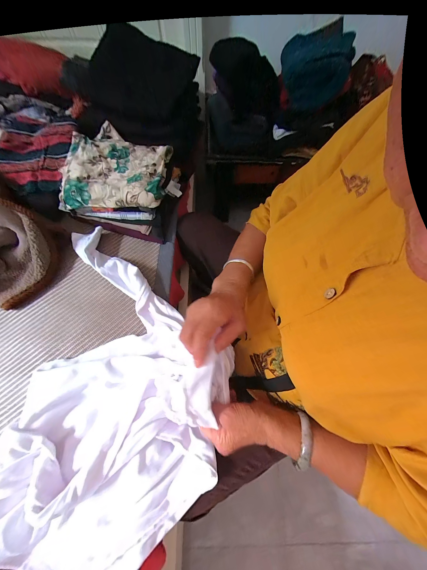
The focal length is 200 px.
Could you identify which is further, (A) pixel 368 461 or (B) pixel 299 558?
(B) pixel 299 558

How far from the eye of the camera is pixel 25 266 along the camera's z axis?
1.479 ft

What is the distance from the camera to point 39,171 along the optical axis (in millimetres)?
490

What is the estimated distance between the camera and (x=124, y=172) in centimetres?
46.3

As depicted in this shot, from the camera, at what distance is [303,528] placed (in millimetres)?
599

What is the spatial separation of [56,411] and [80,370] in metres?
0.069

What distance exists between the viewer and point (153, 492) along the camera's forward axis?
1.009 feet

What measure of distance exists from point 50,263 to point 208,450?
1.659ft

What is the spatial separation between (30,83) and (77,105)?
0.128 meters

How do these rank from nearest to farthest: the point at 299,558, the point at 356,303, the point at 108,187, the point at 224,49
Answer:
the point at 356,303 < the point at 108,187 < the point at 224,49 < the point at 299,558

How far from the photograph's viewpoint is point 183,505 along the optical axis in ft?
1.005

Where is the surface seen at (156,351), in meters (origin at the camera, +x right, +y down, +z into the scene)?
(-0.113, 0.132, 0.388)

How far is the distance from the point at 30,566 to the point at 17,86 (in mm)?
1092

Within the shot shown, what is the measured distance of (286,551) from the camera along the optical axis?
577 mm

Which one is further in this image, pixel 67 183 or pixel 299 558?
pixel 299 558

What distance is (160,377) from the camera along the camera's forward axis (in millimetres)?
361

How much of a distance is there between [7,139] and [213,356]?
740mm

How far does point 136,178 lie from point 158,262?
0.188m

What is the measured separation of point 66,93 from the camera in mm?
604

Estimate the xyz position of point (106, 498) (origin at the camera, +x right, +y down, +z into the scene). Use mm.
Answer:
(-164, 326, 298)

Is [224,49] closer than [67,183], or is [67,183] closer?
[67,183]

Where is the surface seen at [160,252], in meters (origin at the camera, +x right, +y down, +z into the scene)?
(-0.134, -0.083, 0.499)

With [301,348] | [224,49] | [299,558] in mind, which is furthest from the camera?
[299,558]
